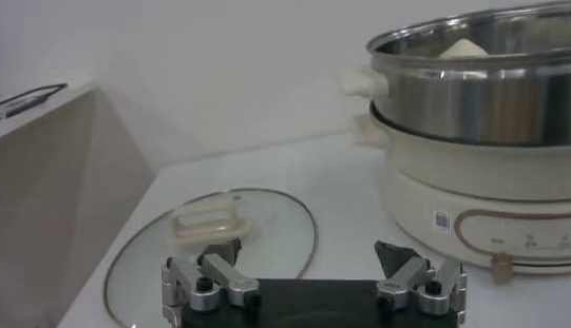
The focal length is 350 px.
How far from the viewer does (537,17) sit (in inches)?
16.72

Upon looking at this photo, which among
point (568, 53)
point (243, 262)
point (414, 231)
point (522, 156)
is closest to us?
point (568, 53)

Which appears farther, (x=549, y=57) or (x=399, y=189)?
(x=399, y=189)

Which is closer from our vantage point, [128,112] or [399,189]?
[399,189]

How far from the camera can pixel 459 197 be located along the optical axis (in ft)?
1.068

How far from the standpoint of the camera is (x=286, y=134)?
74.3 cm

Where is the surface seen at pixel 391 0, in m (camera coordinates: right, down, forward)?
(0.192, -0.297, 0.620)

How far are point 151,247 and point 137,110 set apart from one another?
0.342 meters

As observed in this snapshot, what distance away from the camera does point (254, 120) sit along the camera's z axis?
2.402ft

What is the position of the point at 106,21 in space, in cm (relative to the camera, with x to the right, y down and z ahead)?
(-33.5, -26.6, 65.1)

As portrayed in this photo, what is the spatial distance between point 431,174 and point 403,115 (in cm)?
6.4

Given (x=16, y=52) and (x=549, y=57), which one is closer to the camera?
(x=549, y=57)

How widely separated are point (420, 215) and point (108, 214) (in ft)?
2.440

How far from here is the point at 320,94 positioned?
0.705 metres

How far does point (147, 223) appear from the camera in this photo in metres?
0.571

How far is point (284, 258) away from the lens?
431 mm

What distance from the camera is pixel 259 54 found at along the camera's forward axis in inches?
26.44

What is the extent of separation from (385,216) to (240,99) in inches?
15.48

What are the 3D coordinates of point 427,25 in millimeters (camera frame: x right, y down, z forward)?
(193, -187, 461)

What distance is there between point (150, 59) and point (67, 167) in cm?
32.7

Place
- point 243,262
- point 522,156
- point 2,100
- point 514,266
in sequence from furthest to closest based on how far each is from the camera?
1. point 2,100
2. point 243,262
3. point 514,266
4. point 522,156

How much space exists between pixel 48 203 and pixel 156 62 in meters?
0.447

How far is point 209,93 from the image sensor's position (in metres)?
0.709
